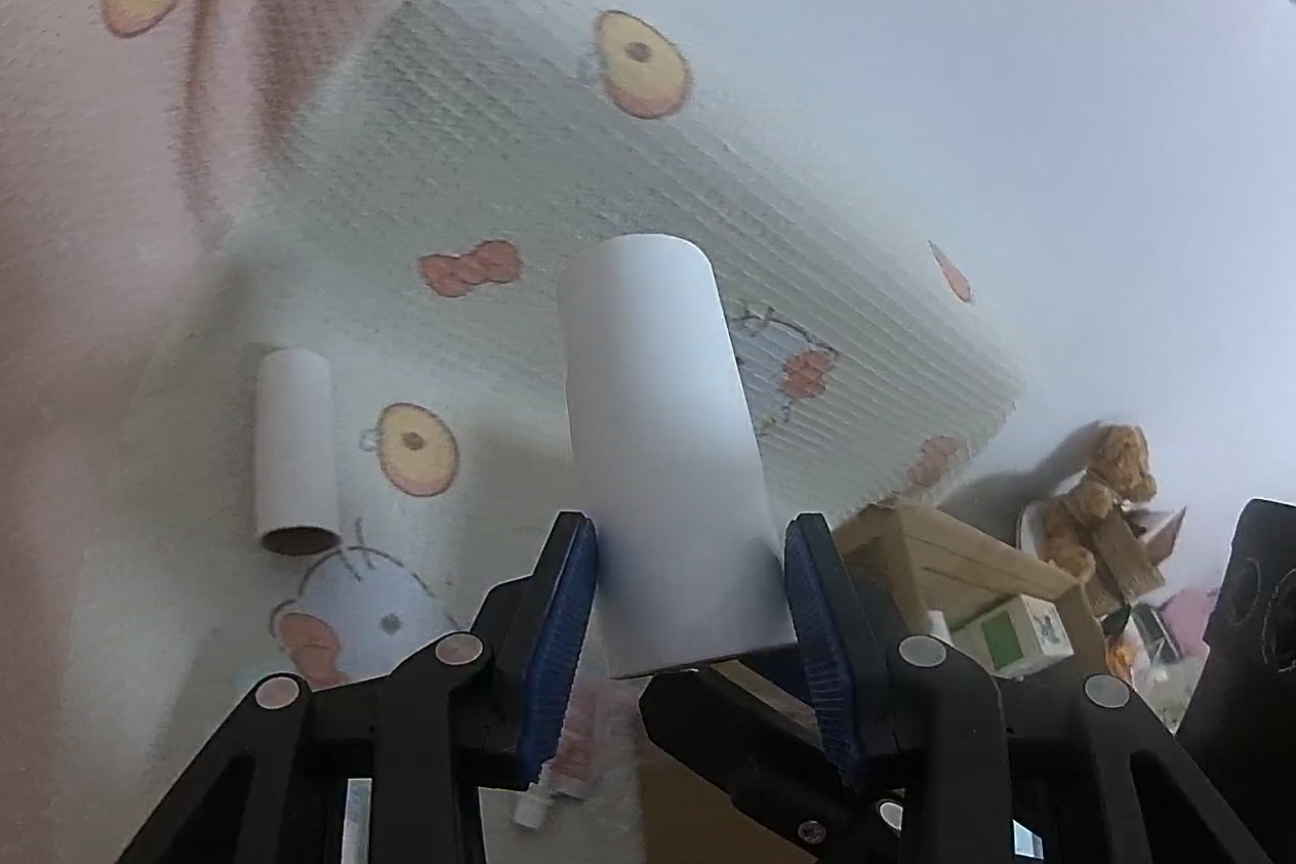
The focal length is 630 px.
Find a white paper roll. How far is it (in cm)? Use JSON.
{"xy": [662, 448], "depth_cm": 12.4}
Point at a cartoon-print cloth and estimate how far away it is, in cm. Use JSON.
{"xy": [509, 151], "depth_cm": 30.0}
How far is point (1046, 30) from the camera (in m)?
0.395
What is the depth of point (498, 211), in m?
0.324
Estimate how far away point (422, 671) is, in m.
0.072
